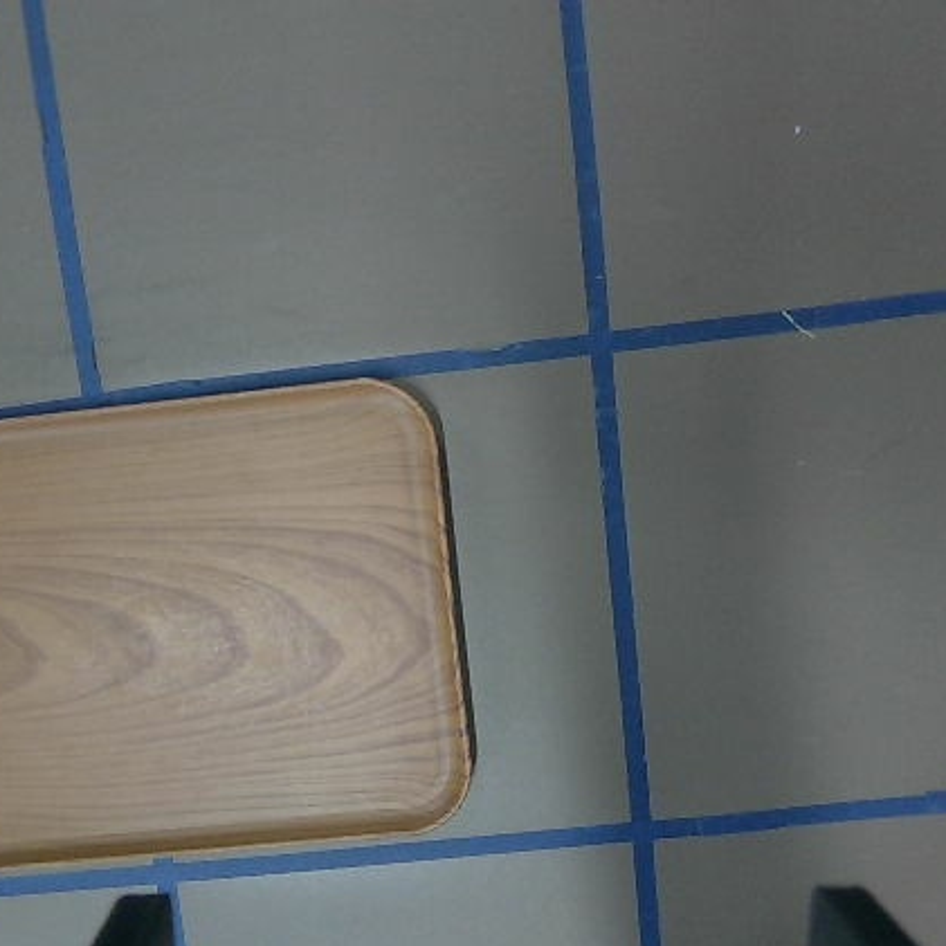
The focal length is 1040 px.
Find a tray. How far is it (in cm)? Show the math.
Pixel: (144, 628)
Edge pixels: (113, 410), (162, 850)
Size in the image = √((162 − 113)² + (850 − 410)²) = 443 px
Actual size ≈ 22.3 cm
Depth = focal length × actual size ÷ size in the image = 1040 × 22.3 ÷ 443 = 52.4 cm
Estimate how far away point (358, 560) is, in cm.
50.6
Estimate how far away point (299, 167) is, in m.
0.484
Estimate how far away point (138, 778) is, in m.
0.527
